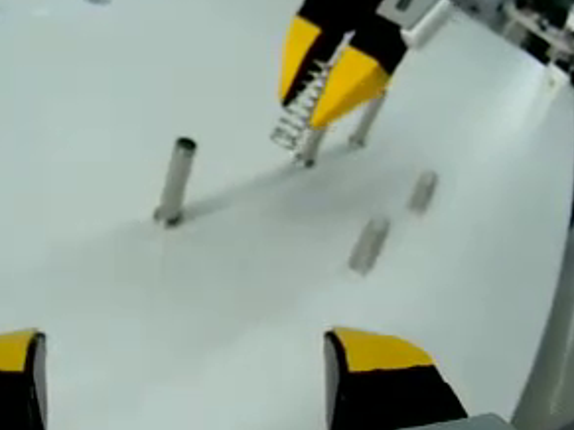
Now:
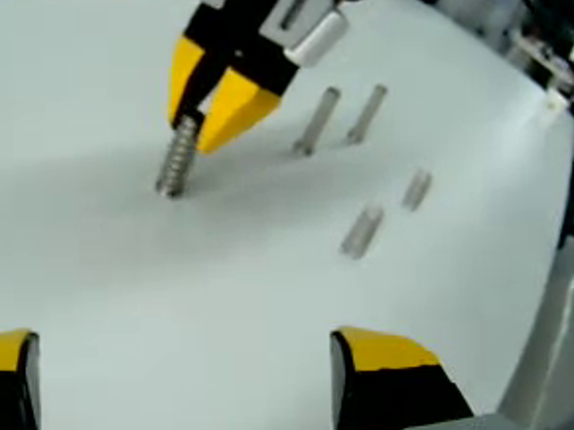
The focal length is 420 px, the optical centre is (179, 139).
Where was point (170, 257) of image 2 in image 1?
[175, 290]
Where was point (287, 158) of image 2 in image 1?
[288, 172]
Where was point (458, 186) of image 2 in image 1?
[464, 181]
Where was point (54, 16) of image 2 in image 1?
[41, 40]
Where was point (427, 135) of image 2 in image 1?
[429, 130]
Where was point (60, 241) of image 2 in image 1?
[62, 284]
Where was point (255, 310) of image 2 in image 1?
[264, 338]
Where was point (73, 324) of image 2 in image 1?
[82, 368]
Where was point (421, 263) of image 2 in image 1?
[430, 269]
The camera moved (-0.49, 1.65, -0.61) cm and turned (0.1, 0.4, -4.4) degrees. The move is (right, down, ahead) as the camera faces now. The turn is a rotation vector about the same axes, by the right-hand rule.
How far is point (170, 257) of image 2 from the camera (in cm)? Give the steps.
Match in image 1: (175, 290)
Lens distortion: too large to triangulate
Depth by eye ~ 21.3 cm
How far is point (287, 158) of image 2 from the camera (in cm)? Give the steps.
Match in image 1: (288, 172)
Lens distortion: small
Without the rotation = (288, 172) rotated by (-0.1, -0.4, 4.4) degrees = (282, 181)
Shift in y = 181 - 158 = 23 px
Pixels from centre = 181 - 139 = 42 px
Depth = (focal length * move down - pixels from centre * move ahead) / shift = (420 * 1.65 - 42 * (-0.61)) / 23 = (693 - (-25.62)) / 23 = 718.62 / 23 = 31.2 cm
